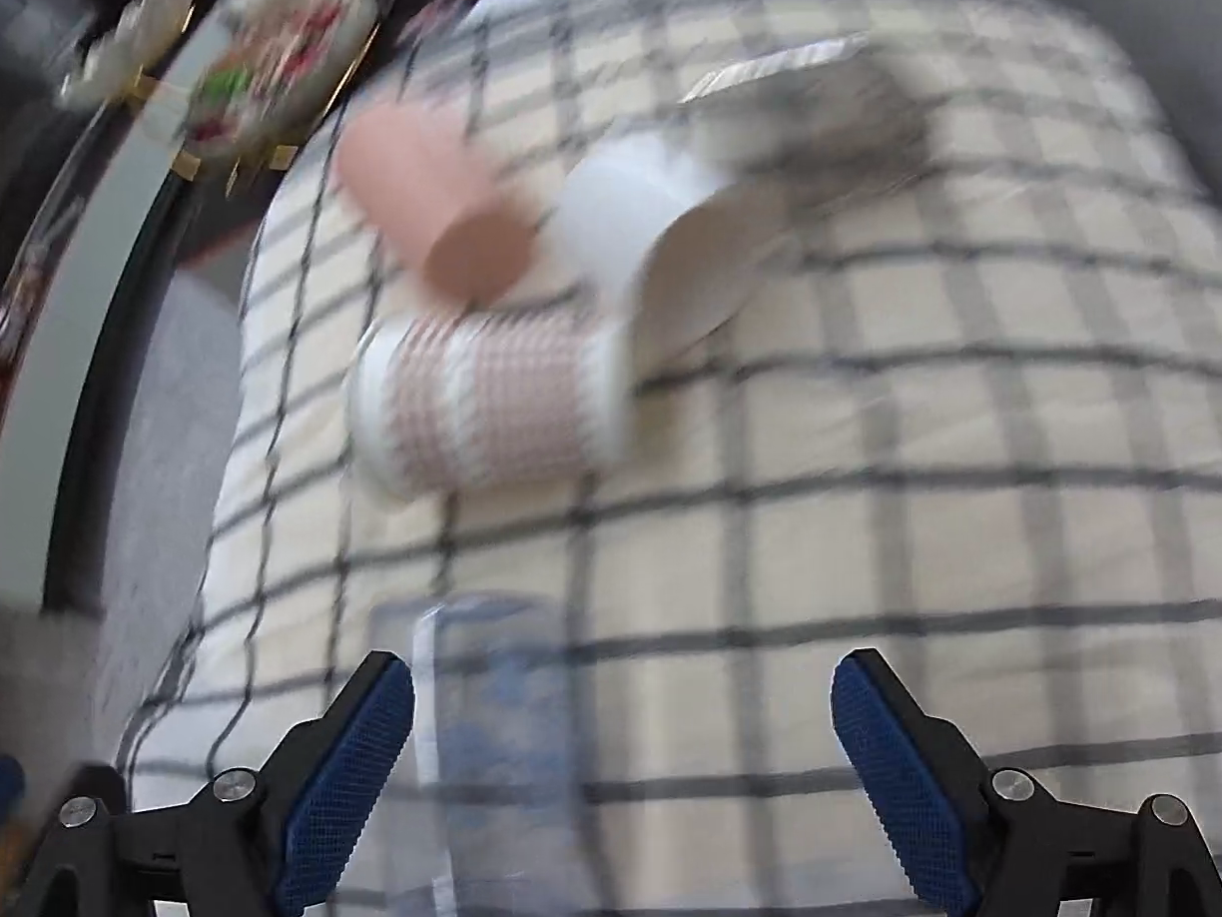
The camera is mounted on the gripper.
> What's the range from the camera to the pink cup at (404, 161)? No need to be exact.
0.24 meters.
> The houndstooth-patterned cup at (482, 400) width? No need to be exact.
0.06 meters.
